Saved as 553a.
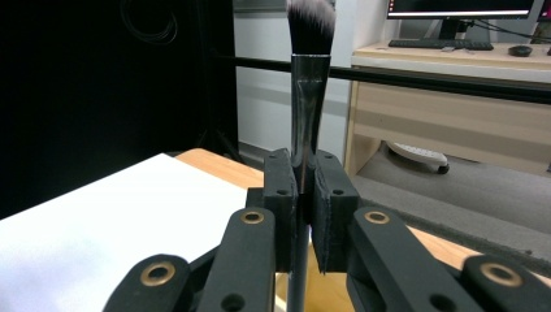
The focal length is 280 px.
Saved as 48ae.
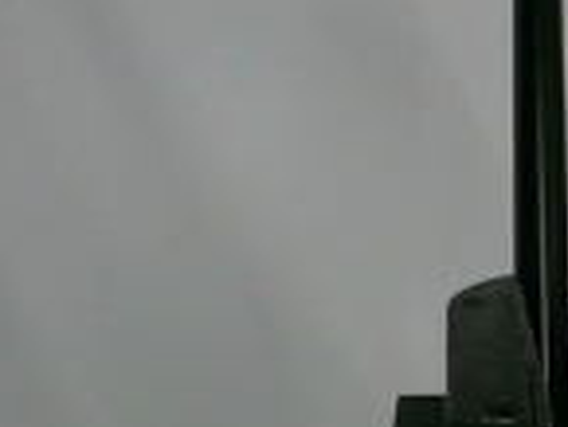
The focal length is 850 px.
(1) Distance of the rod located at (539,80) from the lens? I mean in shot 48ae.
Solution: 10 cm
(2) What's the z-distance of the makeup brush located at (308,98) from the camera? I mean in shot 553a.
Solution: 8 cm
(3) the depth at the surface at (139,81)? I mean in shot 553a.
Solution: 138 cm
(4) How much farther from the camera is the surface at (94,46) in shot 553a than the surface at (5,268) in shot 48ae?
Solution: 98 cm
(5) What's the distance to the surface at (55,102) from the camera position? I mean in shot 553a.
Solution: 113 cm
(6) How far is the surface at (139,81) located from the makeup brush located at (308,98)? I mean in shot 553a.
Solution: 150 cm
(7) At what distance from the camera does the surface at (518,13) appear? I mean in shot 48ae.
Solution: 10 cm
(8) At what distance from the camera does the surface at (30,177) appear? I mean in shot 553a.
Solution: 113 cm
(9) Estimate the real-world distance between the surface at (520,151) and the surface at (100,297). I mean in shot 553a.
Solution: 141 cm
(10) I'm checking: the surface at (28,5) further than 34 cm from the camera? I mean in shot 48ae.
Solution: nope
